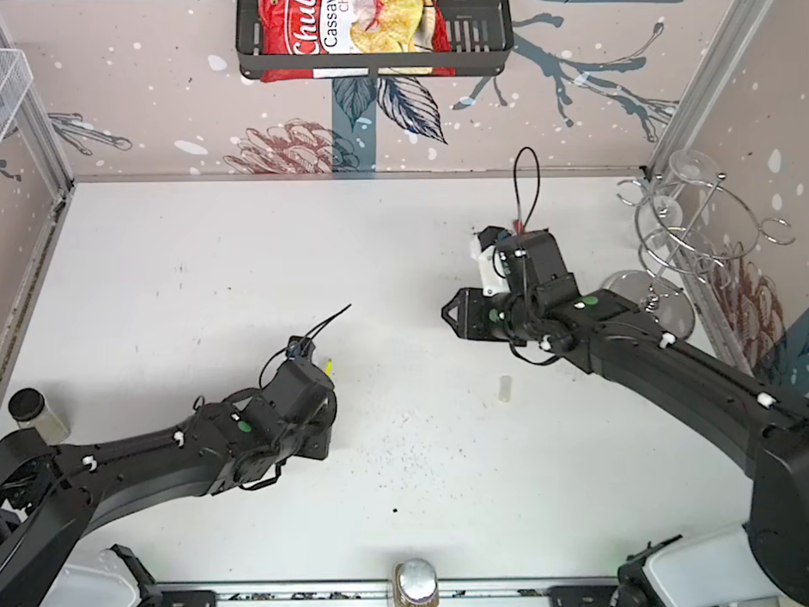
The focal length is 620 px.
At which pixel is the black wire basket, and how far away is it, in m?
(483, 25), 0.963 m
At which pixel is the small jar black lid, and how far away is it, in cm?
(27, 404), 84.4 cm
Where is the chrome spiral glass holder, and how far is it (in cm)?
(691, 222), 116.2 cm
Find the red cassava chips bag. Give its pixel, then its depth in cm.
(321, 15), 89.8 cm
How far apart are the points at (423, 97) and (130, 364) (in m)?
0.69
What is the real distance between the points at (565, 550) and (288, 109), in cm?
83.2
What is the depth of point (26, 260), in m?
1.17
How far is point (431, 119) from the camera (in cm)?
119.9
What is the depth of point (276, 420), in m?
0.67
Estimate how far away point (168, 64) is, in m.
1.08
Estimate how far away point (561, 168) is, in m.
1.26
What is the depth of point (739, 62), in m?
1.04
